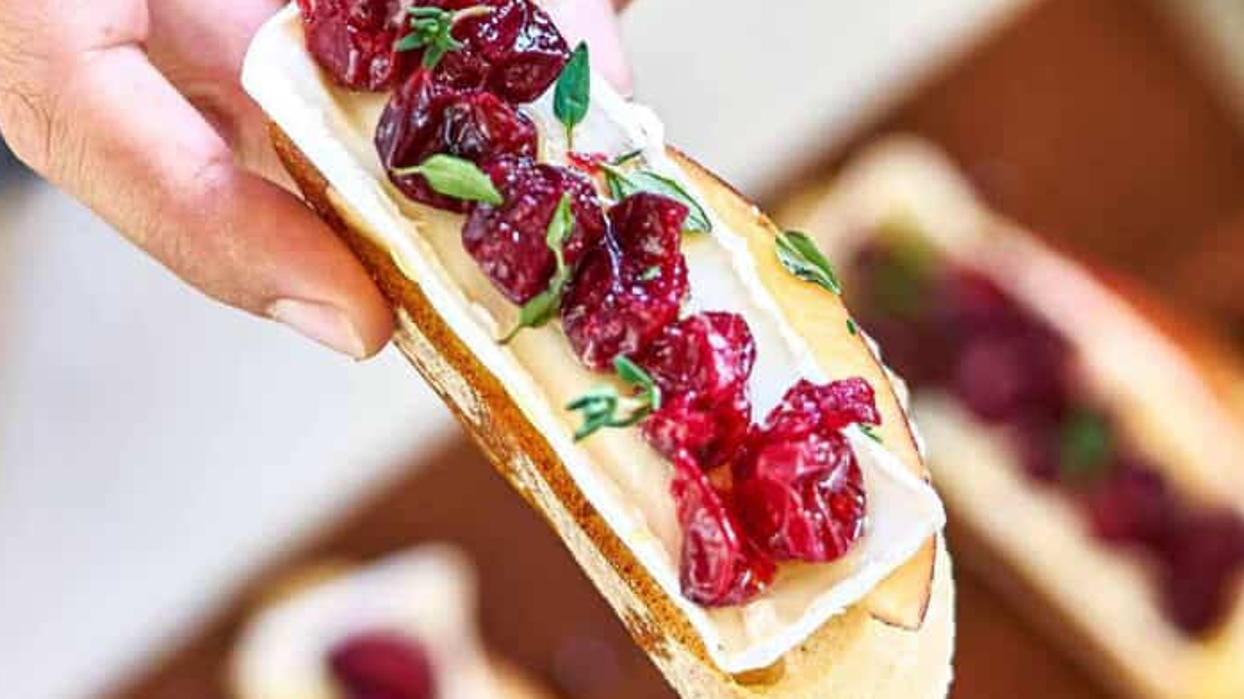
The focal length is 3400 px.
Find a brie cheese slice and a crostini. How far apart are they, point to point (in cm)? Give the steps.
Brie cheese slice: at (551, 353), depth ≈ 32.5 cm
Crostini: at (630, 353), depth ≈ 32.1 cm
Offset across the image ≈ 0.7 cm
Depth offset = 32.5 - 32.1 = 0.4 cm
Straight-line distance = √(offset across the image² + depth offset²) = √(0.7² + 0.4²) = 0.8 cm
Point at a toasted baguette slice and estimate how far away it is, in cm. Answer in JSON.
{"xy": [610, 491], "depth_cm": 32.5}
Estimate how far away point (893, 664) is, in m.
0.334
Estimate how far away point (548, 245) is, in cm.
31.9
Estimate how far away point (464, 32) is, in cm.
32.1
